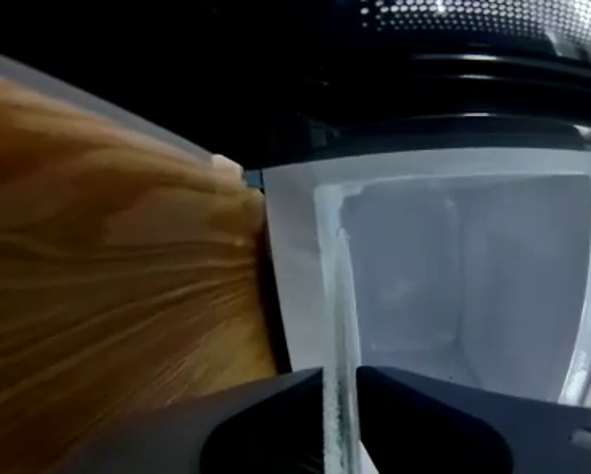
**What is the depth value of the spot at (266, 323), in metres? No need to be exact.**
0.16 m, roughly.

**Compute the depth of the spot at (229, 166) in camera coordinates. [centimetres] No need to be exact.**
The camera is 14 cm from the spot at (229, 166).

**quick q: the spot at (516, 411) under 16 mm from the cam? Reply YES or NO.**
NO.

